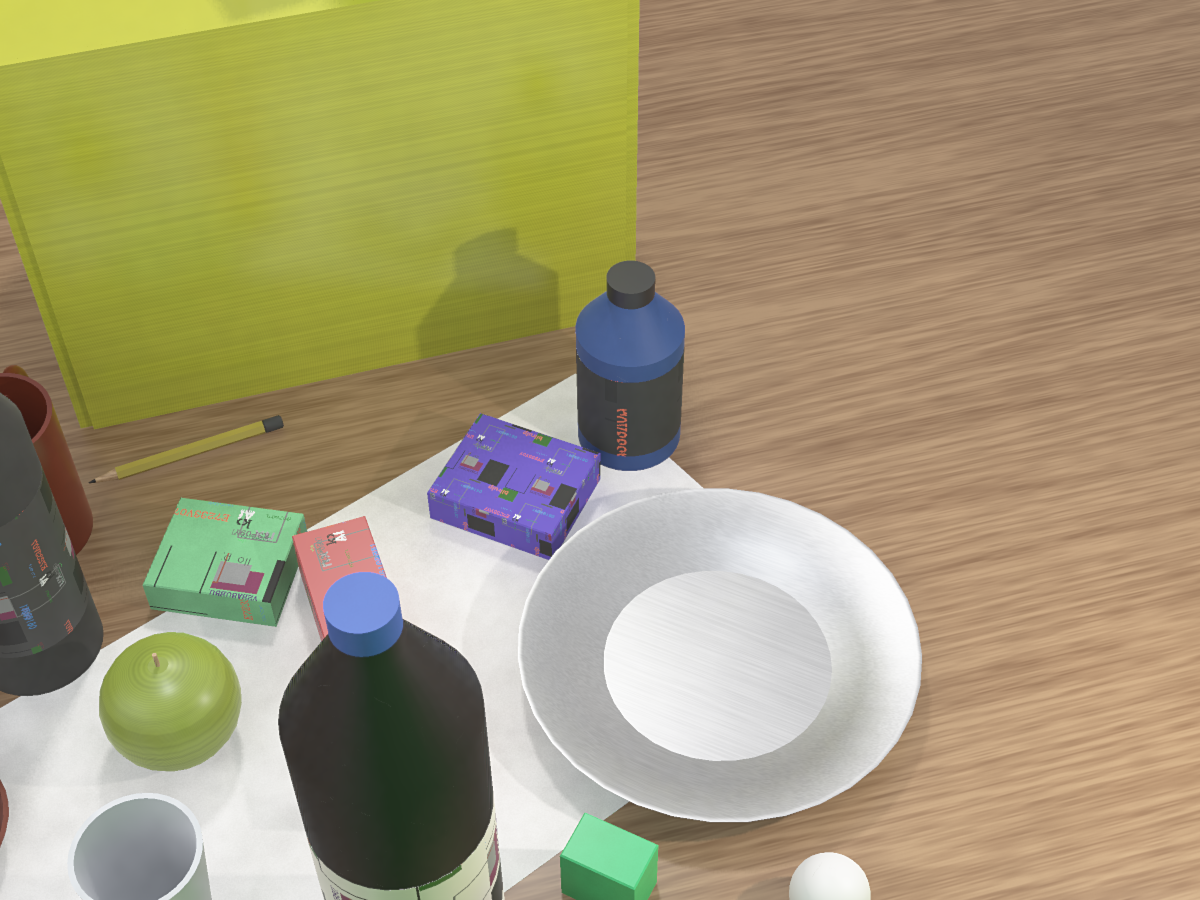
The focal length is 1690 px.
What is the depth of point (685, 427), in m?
1.146
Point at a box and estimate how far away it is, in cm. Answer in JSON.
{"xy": [225, 562], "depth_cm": 103.8}
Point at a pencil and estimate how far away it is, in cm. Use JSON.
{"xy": [192, 449], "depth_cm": 112.4}
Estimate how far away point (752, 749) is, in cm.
97.4
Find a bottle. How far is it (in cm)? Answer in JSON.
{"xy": [390, 756], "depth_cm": 68.9}
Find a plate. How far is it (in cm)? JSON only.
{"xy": [719, 655], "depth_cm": 101.7}
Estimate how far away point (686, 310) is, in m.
1.221
